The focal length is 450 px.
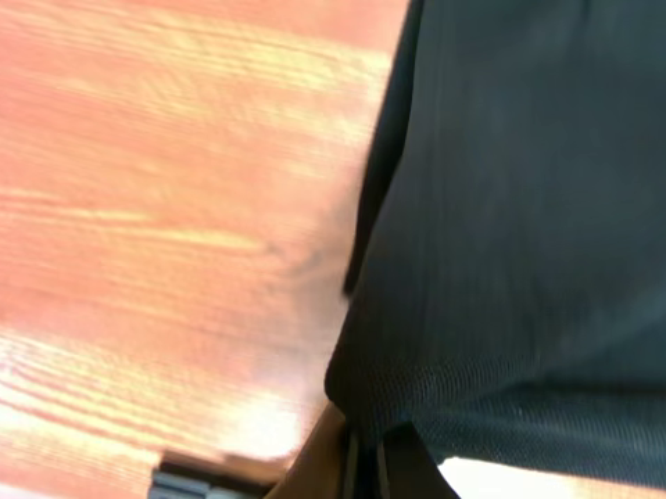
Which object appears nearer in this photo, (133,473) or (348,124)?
(348,124)

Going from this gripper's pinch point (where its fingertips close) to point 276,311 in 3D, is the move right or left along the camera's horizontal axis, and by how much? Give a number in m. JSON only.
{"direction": "left", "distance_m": 0.052}

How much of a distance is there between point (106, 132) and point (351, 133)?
20.1 cm

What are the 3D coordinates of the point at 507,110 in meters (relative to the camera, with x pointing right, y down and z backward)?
(0.129, -0.103, -0.323)

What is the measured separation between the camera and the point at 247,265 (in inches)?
14.79

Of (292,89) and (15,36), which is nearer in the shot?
(292,89)

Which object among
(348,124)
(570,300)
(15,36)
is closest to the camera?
(570,300)

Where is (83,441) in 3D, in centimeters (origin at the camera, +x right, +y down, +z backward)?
(-21.8, 16.9, -41.2)

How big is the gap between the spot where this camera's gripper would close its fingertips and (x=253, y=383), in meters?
0.309

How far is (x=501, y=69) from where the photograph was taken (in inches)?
12.76

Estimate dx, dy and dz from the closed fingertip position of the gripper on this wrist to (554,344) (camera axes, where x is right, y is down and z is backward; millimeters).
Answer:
(149, 33, -210)

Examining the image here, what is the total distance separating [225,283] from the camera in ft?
1.246

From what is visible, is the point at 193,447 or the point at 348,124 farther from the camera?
the point at 193,447

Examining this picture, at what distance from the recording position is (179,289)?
1.266 feet

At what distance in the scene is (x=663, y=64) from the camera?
31.1cm

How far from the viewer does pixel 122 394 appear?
0.403 meters

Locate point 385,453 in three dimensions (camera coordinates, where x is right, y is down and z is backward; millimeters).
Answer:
(8, 30, -65)

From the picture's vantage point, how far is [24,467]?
42.3cm

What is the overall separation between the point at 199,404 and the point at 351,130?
10.33 inches

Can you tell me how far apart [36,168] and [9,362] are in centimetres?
17.2

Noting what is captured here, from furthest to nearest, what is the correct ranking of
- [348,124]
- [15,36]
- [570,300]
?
[15,36] > [348,124] > [570,300]

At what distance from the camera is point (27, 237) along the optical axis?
400 millimetres

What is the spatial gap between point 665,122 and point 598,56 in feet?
0.229

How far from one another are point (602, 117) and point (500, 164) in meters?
0.084

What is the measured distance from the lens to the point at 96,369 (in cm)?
40.4

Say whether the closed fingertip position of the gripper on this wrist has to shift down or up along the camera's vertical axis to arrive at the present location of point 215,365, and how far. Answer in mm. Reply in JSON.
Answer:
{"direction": "down", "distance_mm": 64}

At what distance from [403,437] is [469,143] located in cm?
29.2
